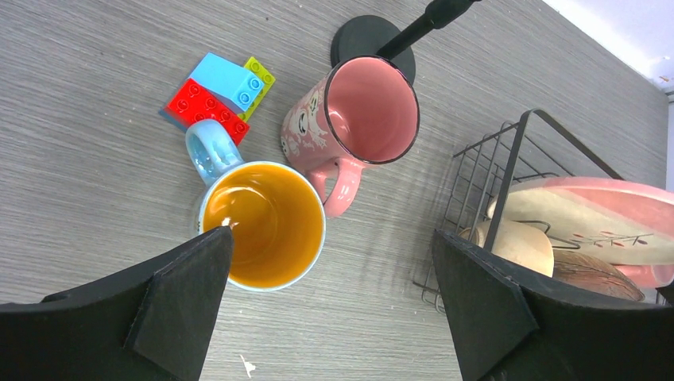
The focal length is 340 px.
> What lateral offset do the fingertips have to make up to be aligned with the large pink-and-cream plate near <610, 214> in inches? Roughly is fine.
11 inches to the right.
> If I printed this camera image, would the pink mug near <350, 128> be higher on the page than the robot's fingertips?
Yes.
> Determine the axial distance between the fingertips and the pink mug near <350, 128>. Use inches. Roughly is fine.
8 inches.
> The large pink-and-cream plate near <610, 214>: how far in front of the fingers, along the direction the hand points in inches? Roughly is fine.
4 inches.
